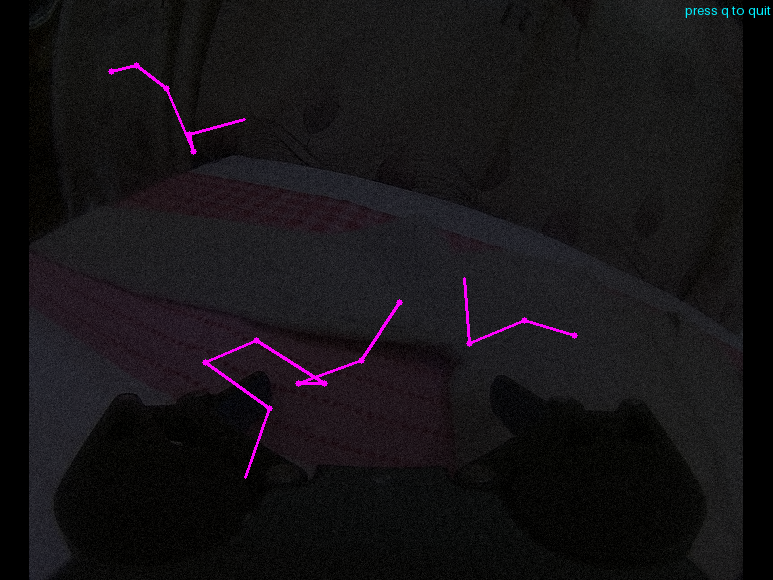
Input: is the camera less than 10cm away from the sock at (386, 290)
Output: no
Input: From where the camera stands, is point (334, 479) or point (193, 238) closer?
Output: point (334, 479)
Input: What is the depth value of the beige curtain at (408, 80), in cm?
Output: 37.3cm
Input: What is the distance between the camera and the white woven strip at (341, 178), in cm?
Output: 44.0cm
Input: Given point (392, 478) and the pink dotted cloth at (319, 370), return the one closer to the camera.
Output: point (392, 478)
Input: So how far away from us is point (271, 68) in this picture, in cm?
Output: 37.4cm
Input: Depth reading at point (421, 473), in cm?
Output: 6.3cm
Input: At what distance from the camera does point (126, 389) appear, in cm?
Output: 12.3cm
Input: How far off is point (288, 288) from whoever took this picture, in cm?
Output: 20.7cm
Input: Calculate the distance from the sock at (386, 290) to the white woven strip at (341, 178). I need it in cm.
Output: 27.4cm
